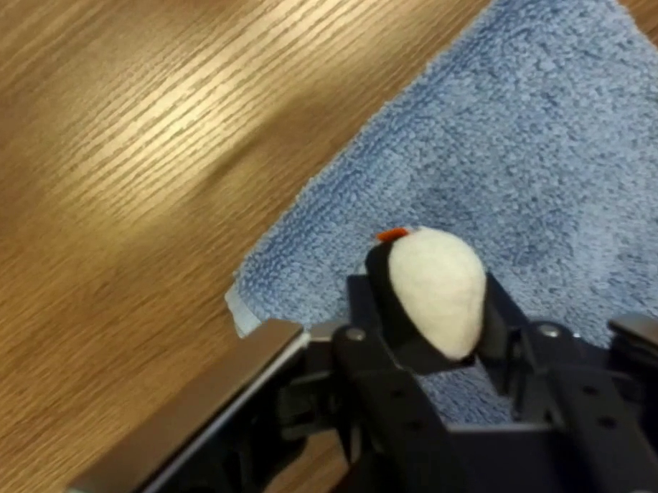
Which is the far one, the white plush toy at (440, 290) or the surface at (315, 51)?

surface at (315, 51)

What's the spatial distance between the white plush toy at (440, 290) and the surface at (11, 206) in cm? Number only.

16.9

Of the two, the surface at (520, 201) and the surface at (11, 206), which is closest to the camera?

surface at (520, 201)

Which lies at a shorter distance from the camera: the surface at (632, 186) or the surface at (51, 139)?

surface at (632, 186)

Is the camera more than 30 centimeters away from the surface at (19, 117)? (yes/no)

no

